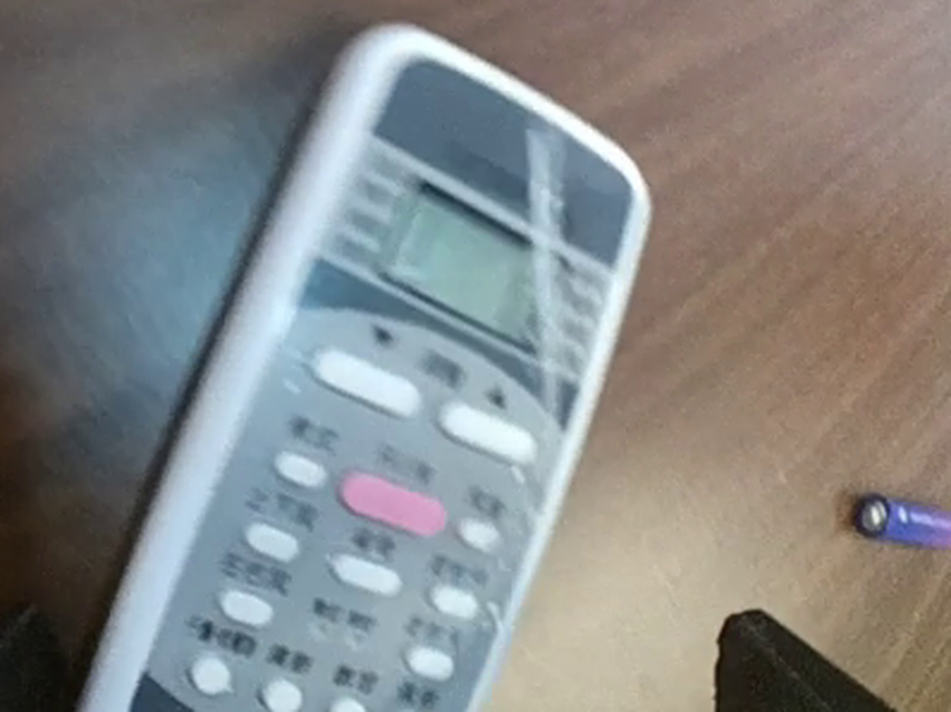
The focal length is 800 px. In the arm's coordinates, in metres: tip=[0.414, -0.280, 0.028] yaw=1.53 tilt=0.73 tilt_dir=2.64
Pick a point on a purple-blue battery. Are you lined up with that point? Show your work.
Purple-blue battery: pixel (892, 522)
Where the gripper would land if lowered straight down: (377, 658)
Error right in the picture ~ 0.131 m
Error up in the picture ~ 0.003 m
Picture right, in the arm's axes = (cos(yaw), sin(yaw)) = (cos(1.53), sin(1.53)) = (0.041, 0.999)
Picture up, in the arm's axes = (-sin(yaw), cos(yaw)) = (-0.999, 0.041)
Move = error right * picture right + error up * picture up = 0.131 * (0.041, 0.999) + 0.003 * (-0.999, 0.041) = (0.002, 0.131) m
Goal = tip + move = (0.414, -0.280) + (0.002, 0.131) = (0.416, -0.149) m
Length of the move = sqrt(0.002**2 + 0.131**2) = 0.131 m
Lined up (within 0.02 m)? 0.131 >= 0.02, so no
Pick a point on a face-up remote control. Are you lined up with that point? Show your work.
Face-up remote control: pixel (354, 510)
Where the gripper would land if lowered straight down: (377, 658)
Error right in the picture ~ -0.004 m
Error up in the picture ~ 0.021 m
Picture right, in the arm's axes = (cos(yaw), sin(yaw)) = (cos(1.53), sin(1.53)) = (0.041, 0.999)
Picture up, in the arm's axes = (-sin(yaw), cos(yaw)) = (-0.999, 0.041)
Move = error right * picture right + error up * picture up = -0.004 * (0.041, 0.999) + 0.021 * (-0.999, 0.041) = (-0.021, -0.003) m
Goal = tip + move = (0.414, -0.280) + (-0.021, -0.003) = (0.393, -0.283) m
Length of the move = sqrt((-0.021)**2 + (-0.003)**2) = 0.021 m
Lined up (within 0.02 m)? 0.021 >= 0.02, so no
